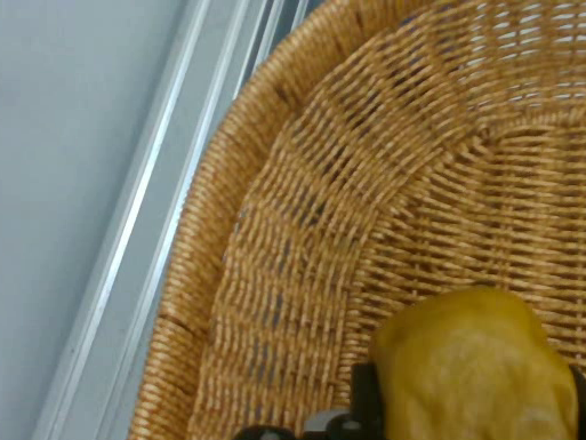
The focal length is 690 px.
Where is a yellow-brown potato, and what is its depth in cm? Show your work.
Pixel: (478, 389)
Endpoints: (385, 420), (574, 386)
Size in the image = √((574 - 385)² + (420 - 386)²) = 192 px
Physical size ≈ 4.3 cm
Distance from the camera = focal length × physical size / size in the image = 690 × 4.3 / 192 = 15.5 cm
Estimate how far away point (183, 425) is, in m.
0.22
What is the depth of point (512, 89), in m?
0.28
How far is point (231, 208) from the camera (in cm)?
24.2
